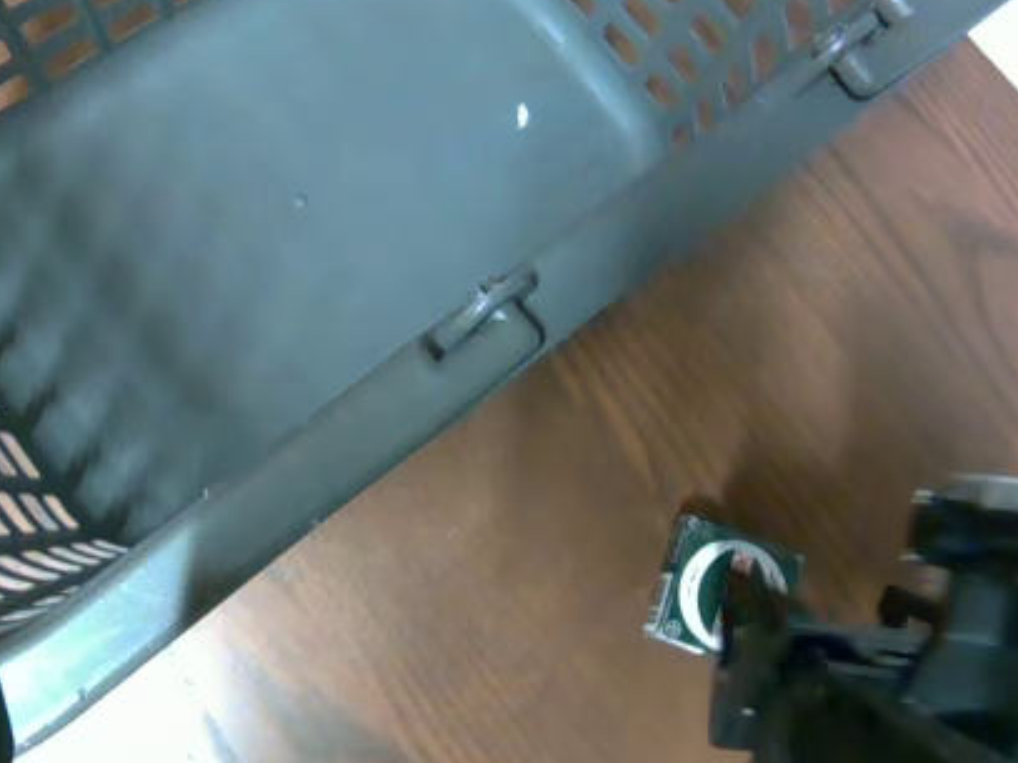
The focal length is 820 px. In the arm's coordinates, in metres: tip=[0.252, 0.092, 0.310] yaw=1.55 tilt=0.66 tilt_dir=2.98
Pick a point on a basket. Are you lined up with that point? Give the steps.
Basket: pixel (73, 256)
Going straight down, the gripper lands at: (324, 622)
Offset right in the image ≈ -0.137 m
Offset up in the image ≈ 0.189 m
Image right, in the arm's axes = (cos(yaw), sin(yaw)) = (cos(1.55), sin(1.55)) = (0.021, 1.000)
Image up, in the arm's axes = (-sin(yaw), cos(yaw)) = (-1.000, 0.021)
Move = offset right × image right + offset up × image up = -0.137 × (0.021, 1.000) + 0.189 × (-1.000, 0.021) = (-0.192, -0.133) m
Goal = tip + move = (0.252, 0.092) + (-0.192, -0.133) = (0.060, -0.041) m
Distance to move = √((-0.192)² + (-0.133)²) = 0.234 m
Lined up (within 0.02 m)? 0.234 ≥ 0.02, so no
